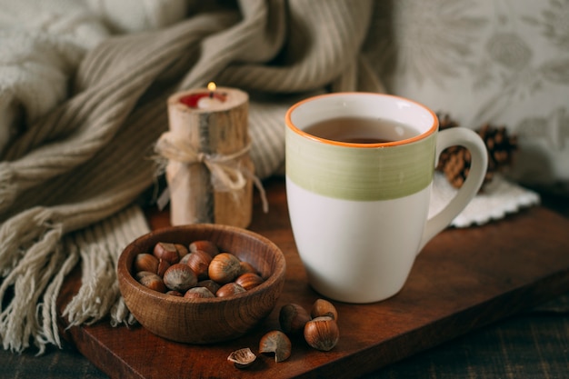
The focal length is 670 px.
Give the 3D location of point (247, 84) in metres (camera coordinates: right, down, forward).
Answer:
(-0.05, -0.14, 0.87)

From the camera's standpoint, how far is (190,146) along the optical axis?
0.70 meters

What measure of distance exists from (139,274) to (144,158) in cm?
24

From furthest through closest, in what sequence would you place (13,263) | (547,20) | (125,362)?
(547,20)
(13,263)
(125,362)

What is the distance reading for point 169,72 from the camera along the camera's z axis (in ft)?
2.78

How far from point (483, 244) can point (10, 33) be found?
2.04ft

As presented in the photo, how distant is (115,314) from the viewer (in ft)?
1.93

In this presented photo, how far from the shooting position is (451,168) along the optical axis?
812mm

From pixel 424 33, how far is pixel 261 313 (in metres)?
0.50

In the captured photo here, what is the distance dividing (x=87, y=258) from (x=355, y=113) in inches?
11.9

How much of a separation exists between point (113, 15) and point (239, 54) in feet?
0.63

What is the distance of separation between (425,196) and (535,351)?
17 centimetres

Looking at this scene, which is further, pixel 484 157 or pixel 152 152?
pixel 152 152

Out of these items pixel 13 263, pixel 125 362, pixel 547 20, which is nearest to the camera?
pixel 125 362

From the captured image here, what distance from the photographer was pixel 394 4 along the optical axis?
0.92 m

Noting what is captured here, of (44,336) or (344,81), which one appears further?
(344,81)

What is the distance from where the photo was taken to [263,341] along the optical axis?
541mm

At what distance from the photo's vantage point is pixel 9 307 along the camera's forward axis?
605 millimetres

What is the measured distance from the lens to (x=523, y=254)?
70 cm

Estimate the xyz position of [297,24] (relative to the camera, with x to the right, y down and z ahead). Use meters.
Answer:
(0.02, -0.22, 0.90)

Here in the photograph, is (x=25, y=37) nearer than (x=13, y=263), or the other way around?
(x=13, y=263)

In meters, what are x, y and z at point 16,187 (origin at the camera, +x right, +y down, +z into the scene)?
(-0.28, 0.00, 0.71)

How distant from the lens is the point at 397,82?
94cm
